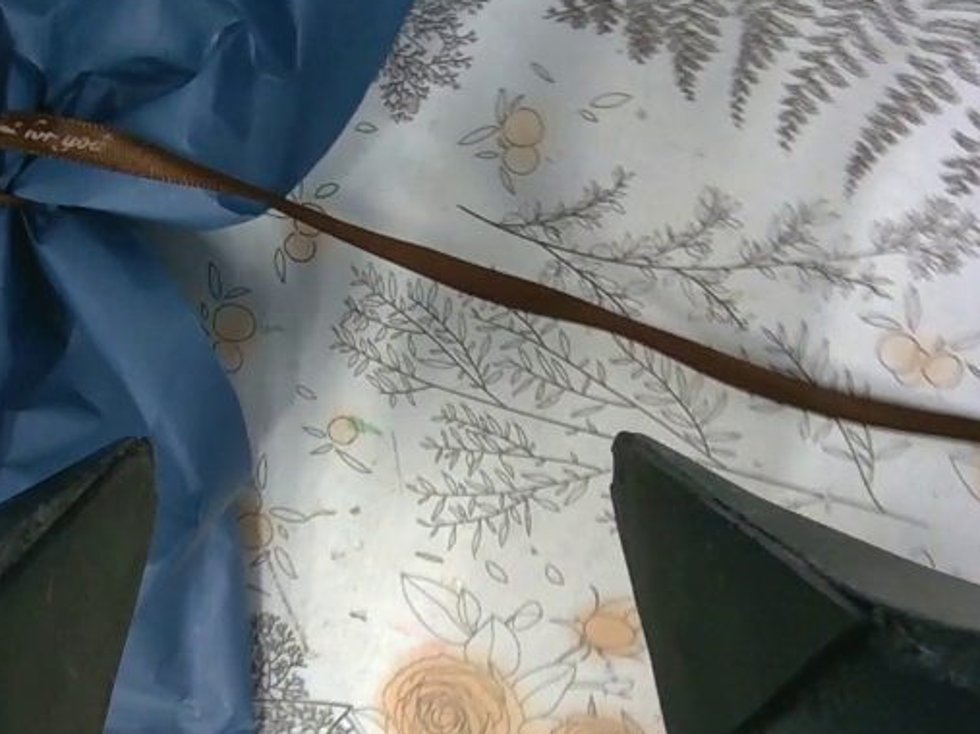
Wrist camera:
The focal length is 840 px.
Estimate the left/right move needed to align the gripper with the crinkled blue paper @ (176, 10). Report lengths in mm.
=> left by 43
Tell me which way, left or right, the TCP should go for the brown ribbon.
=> left
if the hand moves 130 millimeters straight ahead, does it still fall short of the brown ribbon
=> no
